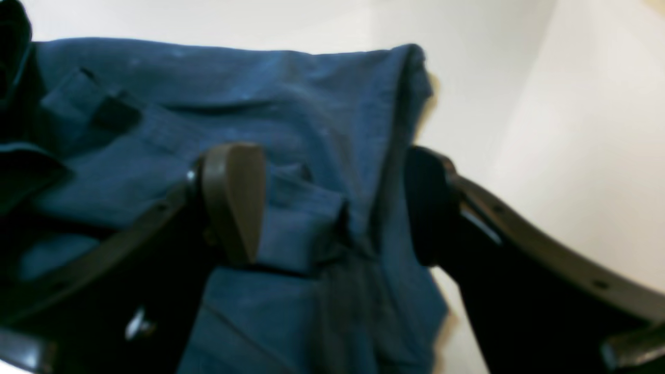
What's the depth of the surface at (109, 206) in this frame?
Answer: 146 mm.
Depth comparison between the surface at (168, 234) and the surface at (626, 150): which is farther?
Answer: The surface at (626, 150).
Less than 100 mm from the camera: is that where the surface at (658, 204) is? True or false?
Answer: False.
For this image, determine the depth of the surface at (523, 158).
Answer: 193 mm.
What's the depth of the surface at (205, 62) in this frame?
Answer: 176 mm.
